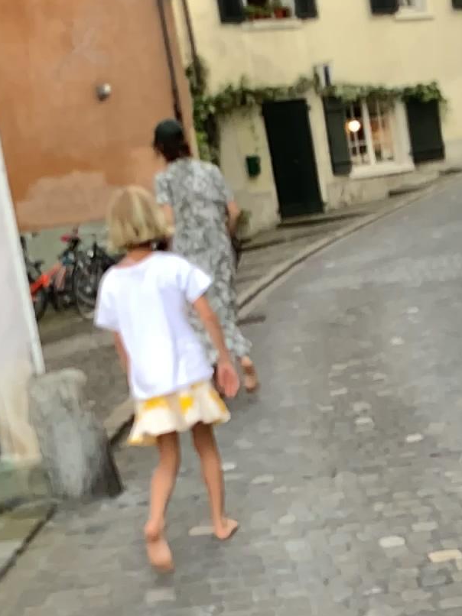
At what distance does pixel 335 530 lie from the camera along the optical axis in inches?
165

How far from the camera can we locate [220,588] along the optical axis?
3.80 metres

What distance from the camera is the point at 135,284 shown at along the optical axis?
423 cm

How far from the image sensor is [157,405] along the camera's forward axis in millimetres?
4181

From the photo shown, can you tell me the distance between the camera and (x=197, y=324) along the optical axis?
4.23 m

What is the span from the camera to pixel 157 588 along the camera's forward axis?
387 cm
